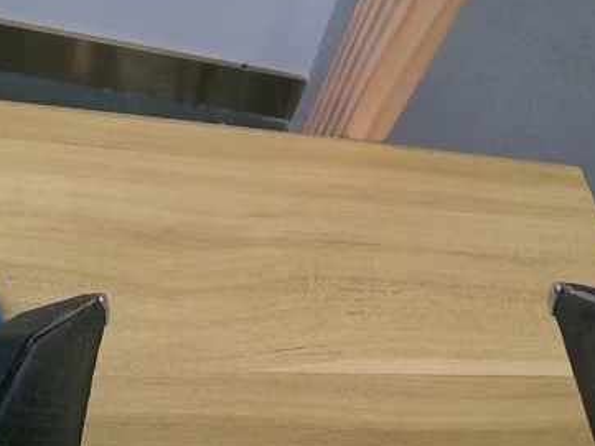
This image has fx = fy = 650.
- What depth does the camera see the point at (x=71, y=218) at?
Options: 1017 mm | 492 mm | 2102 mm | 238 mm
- 238 mm
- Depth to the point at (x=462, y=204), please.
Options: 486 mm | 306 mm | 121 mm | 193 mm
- 306 mm
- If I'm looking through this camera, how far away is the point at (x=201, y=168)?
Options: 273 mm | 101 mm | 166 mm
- 273 mm
